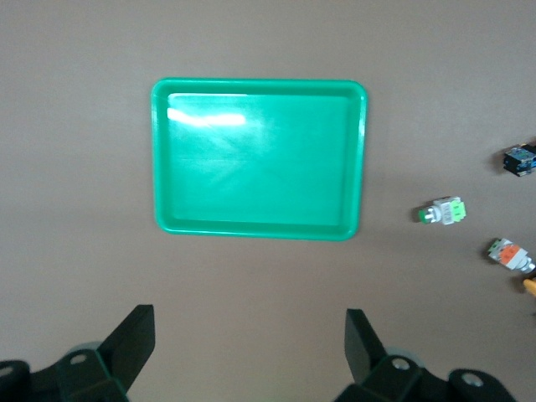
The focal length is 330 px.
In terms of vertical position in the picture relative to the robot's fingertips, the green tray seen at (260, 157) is further up.
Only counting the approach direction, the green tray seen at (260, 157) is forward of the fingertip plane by 39 cm.
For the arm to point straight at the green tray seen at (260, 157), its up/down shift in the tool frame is 11 cm up.
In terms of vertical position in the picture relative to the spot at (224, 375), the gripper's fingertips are further up.
